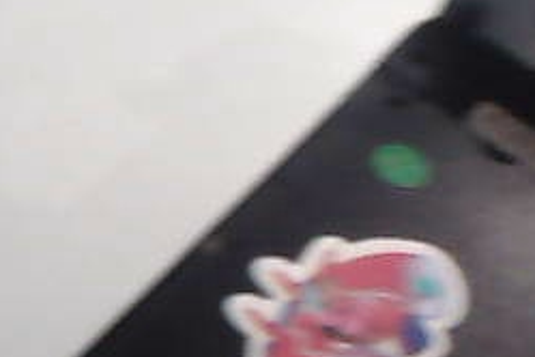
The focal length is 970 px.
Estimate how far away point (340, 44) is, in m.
0.24
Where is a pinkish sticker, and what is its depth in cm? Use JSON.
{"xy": [349, 319], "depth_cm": 16.9}
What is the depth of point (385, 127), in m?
0.20
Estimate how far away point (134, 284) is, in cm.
19.2
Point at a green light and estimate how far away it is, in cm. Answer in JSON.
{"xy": [396, 160], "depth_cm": 19.1}
